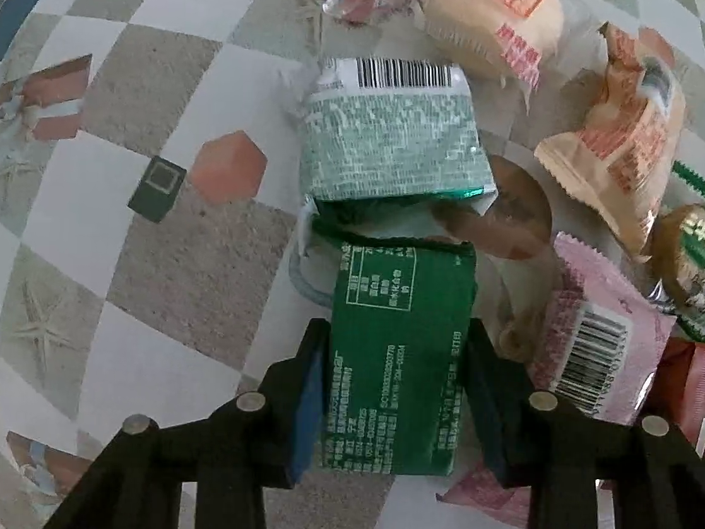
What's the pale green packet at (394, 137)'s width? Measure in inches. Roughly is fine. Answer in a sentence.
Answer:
The span of the pale green packet at (394, 137) from edge to edge is 2 inches.
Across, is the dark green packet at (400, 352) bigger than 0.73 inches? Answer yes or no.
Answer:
yes
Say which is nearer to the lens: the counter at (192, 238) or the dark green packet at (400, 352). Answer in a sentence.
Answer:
In the comparison between the counter at (192, 238) and the dark green packet at (400, 352), the closer to the camera is the dark green packet.
